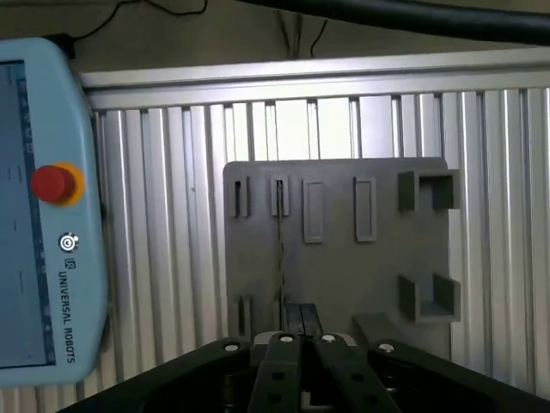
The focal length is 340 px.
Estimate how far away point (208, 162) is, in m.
0.320
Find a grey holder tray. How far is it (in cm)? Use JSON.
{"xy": [365, 221], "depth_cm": 30.5}
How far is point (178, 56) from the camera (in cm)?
112.8
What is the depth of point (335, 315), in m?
0.315
